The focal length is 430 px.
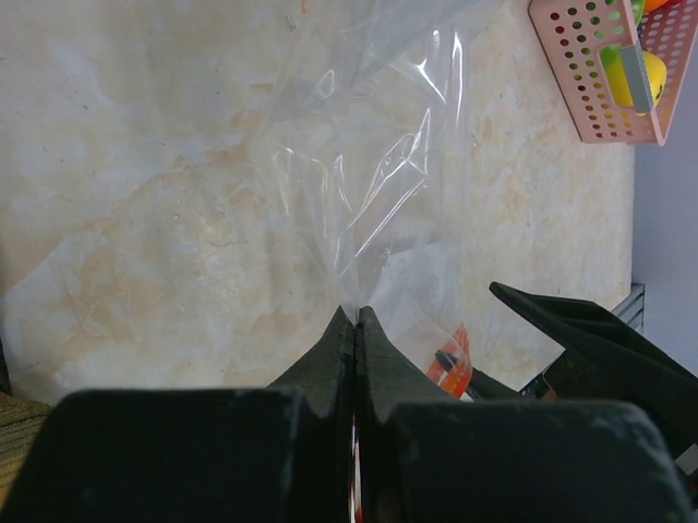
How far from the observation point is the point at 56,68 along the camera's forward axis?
0.165 m

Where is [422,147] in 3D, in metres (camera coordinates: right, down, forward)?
(0.050, -0.085, 0.316)

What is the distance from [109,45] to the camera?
17.7 cm

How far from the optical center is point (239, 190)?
222 mm

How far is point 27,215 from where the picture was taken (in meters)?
0.164

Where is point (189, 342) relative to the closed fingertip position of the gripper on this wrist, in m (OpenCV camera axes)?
(-0.083, 0.021, 0.063)

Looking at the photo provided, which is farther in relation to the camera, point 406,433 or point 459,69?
point 459,69

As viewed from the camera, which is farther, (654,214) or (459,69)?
(654,214)

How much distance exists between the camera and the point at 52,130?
16.6 centimetres

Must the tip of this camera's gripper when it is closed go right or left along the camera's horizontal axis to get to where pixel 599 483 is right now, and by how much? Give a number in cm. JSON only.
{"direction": "right", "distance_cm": 1.6}

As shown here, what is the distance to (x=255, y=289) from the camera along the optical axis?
0.234m

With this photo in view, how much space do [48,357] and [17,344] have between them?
1.2 centimetres

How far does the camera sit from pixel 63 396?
17.7 centimetres

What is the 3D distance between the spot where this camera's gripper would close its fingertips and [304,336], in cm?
11.8

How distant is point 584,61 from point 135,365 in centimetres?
46.3

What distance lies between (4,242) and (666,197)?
32.89 inches

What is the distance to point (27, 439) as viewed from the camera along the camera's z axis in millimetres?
143

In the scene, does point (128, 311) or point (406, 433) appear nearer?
point (406, 433)

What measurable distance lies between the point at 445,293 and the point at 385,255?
0.081 metres

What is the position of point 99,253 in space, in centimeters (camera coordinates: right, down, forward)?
(-11.0, -0.4, 18.2)

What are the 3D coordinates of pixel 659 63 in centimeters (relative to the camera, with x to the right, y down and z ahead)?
(31.9, -20.8, 44.1)

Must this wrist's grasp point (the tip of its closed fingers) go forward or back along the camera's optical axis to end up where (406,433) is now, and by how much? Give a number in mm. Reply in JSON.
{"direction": "back", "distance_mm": 116}

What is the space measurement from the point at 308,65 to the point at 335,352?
0.196 m

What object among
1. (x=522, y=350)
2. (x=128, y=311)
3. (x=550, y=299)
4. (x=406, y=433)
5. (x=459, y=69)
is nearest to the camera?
(x=406, y=433)

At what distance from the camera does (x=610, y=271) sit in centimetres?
63.0

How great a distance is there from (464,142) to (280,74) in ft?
0.579

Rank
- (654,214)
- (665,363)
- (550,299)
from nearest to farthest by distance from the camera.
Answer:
(665,363), (550,299), (654,214)
